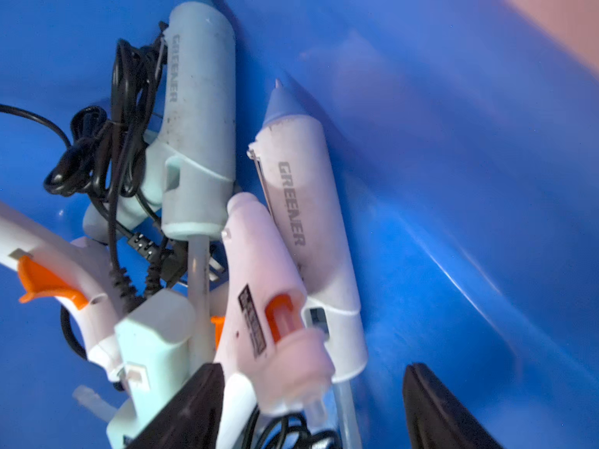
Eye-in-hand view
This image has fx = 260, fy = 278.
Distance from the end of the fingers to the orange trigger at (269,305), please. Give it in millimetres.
32 mm
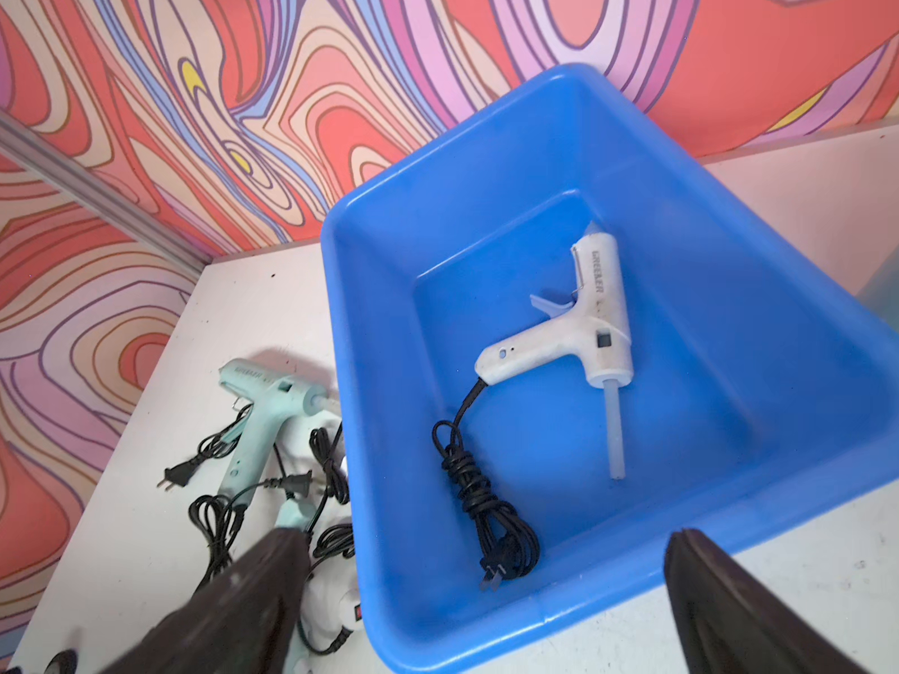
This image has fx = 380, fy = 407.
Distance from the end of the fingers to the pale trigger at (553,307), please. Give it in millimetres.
301 mm
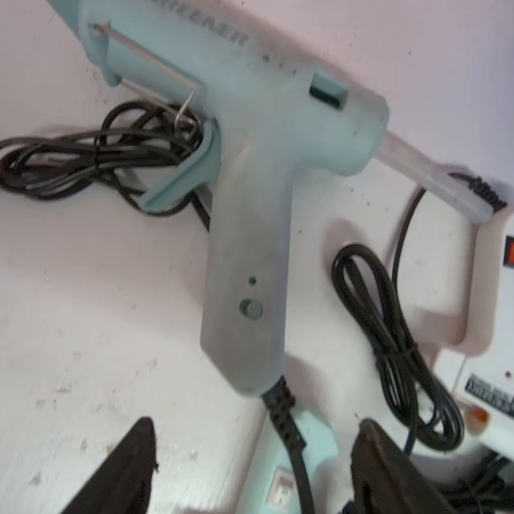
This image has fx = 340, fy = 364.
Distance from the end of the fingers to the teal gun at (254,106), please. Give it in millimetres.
113 mm
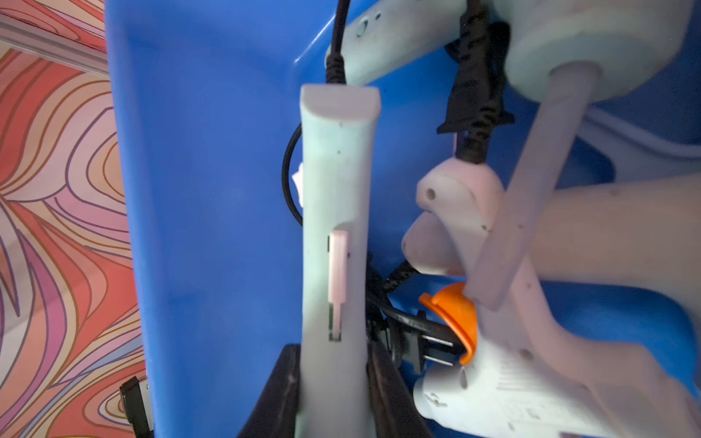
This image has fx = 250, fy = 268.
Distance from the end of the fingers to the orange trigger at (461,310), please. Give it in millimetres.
60 mm
